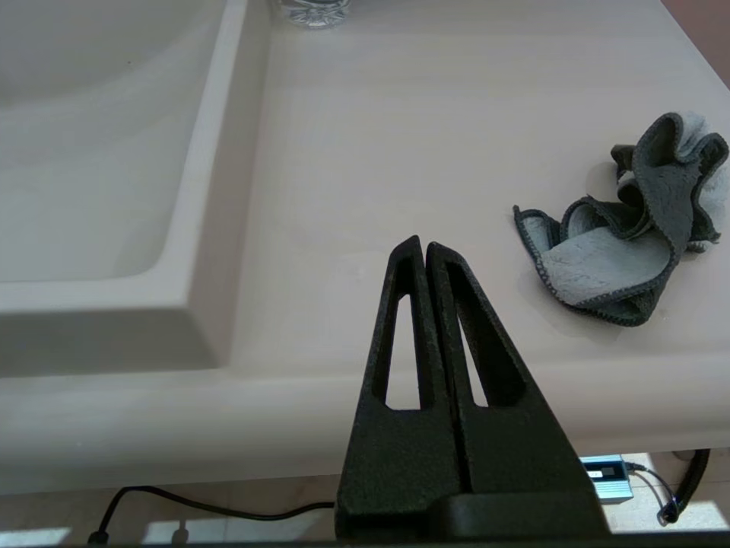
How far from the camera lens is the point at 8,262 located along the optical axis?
0.34 metres

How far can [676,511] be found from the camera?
854 millimetres

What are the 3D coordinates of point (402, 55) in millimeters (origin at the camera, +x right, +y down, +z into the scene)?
(32, -183, 410)

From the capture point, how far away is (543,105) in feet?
1.23

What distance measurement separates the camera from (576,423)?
24.0 centimetres

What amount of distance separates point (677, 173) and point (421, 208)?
0.476 feet

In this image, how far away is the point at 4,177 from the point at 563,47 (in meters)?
0.47

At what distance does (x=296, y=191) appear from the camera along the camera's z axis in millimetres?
324

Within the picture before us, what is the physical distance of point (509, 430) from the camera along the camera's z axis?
0.07 meters

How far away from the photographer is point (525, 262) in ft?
0.95

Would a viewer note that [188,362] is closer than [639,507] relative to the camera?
Yes

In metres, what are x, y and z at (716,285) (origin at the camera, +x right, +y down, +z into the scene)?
(0.210, 0.007, 0.278)

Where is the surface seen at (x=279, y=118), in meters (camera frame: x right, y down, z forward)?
(-0.063, -0.115, 0.365)

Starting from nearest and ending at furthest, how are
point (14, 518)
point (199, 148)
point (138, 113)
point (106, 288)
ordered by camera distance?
point (106, 288) < point (199, 148) < point (138, 113) < point (14, 518)

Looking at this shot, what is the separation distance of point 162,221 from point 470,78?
25.9 cm

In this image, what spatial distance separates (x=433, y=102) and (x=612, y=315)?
0.705 ft

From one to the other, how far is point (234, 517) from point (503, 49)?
2.658ft

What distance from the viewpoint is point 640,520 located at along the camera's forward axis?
2.811 ft

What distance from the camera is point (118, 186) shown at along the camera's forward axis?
373 millimetres

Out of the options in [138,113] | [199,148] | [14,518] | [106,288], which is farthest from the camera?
[14,518]

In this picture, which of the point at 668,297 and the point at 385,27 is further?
the point at 385,27

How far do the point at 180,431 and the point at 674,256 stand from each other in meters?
0.25

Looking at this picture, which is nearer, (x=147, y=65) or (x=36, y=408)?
(x=36, y=408)
